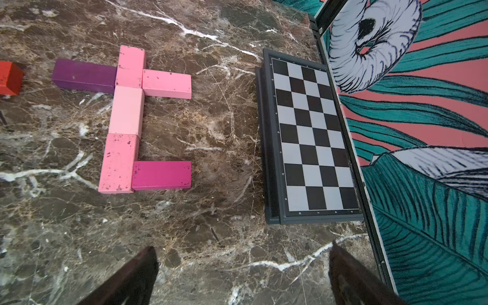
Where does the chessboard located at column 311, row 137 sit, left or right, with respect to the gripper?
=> right
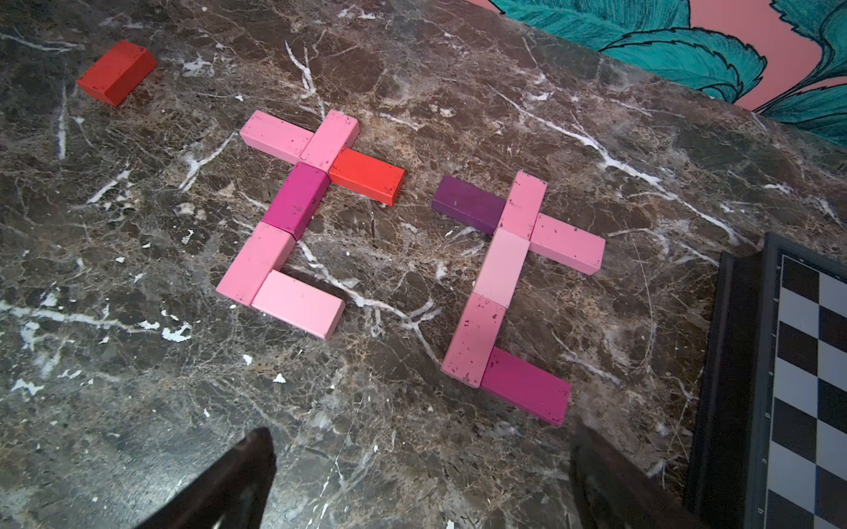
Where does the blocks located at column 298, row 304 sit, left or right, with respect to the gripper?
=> left
